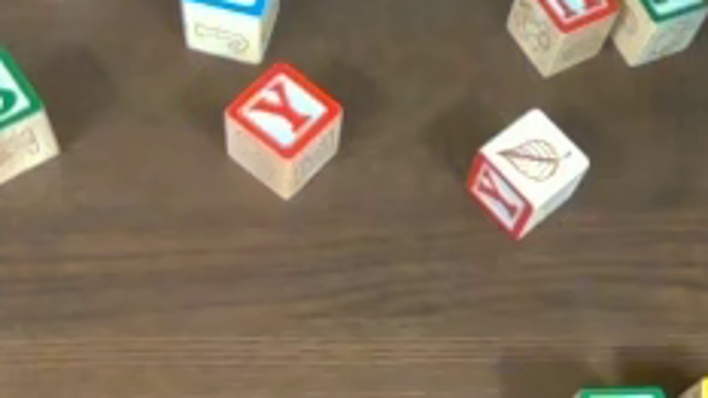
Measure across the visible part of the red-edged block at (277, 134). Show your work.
True size ≈ 3.8 cm
Endpoints: (246, 166), (321, 91)
Apparent size = sqrt((321 - 246)^2 + (166 - 91)^2) = 106 px
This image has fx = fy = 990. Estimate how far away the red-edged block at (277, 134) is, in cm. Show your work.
Depth = focal length * true size / apparent size = 990 * 3.8 / 106 = 35.5 cm
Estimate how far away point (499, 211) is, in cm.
37.1
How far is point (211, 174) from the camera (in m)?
0.365
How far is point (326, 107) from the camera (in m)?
0.350
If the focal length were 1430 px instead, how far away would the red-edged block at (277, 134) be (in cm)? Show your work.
Depth = focal length * true size / apparent size = 1430 * 3.8 / 106 = 51.3 cm
